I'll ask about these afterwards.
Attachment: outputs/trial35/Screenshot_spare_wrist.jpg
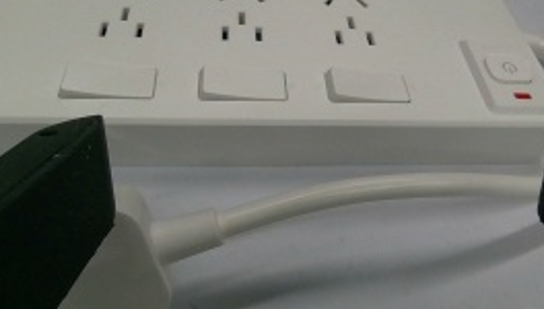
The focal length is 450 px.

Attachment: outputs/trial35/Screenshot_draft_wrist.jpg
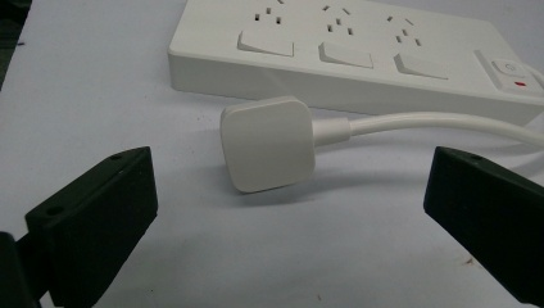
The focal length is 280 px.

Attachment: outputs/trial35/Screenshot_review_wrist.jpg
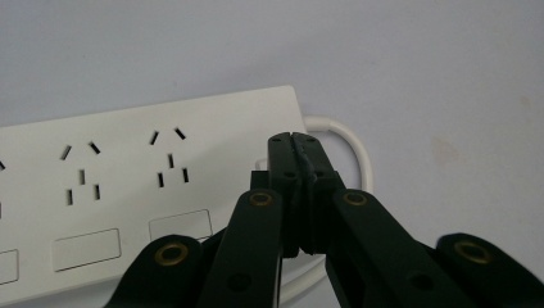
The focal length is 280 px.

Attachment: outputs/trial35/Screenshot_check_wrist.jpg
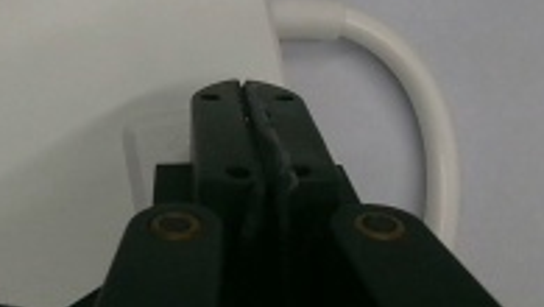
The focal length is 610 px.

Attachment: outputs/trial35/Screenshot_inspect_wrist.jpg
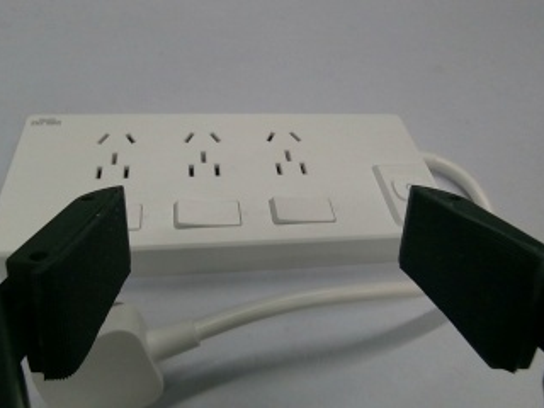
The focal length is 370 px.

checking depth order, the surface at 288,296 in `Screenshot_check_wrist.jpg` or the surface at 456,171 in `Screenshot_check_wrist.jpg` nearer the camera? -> the surface at 288,296 in `Screenshot_check_wrist.jpg`
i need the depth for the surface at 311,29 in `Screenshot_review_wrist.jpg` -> around 0.211 m
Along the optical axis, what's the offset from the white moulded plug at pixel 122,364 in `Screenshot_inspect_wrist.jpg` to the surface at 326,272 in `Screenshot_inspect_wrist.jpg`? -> around 0.069 m
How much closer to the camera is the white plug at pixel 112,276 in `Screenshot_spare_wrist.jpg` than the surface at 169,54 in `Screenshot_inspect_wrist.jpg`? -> 0.167 m
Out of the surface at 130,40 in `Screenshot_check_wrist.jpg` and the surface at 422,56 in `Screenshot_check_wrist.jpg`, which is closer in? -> the surface at 130,40 in `Screenshot_check_wrist.jpg`
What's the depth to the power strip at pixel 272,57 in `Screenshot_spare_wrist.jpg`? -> around 0.164 m
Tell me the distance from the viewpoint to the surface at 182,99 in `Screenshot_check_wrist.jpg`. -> around 0.116 m
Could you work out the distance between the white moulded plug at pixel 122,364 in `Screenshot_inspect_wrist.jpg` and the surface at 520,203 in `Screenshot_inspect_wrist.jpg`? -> around 0.240 m
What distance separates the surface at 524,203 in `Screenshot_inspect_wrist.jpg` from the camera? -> around 0.238 m
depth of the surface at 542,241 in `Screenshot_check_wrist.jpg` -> around 0.155 m
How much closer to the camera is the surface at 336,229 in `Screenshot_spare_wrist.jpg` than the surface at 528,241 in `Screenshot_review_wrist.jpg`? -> 0.033 m
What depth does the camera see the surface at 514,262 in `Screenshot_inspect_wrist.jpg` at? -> around 0.075 m
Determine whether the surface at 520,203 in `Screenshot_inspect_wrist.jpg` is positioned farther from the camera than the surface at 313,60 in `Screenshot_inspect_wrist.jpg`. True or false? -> false
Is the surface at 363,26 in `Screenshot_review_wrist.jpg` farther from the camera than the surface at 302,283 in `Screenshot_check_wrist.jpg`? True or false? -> true
